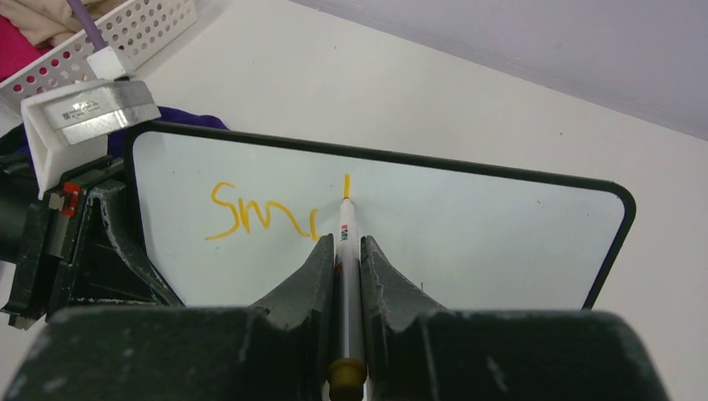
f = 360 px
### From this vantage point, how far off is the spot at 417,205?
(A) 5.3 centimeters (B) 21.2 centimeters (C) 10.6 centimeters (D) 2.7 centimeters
B

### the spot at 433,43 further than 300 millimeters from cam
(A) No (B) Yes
B

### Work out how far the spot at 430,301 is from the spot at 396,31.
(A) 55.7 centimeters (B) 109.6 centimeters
A

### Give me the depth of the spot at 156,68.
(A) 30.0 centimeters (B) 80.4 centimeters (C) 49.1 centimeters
C

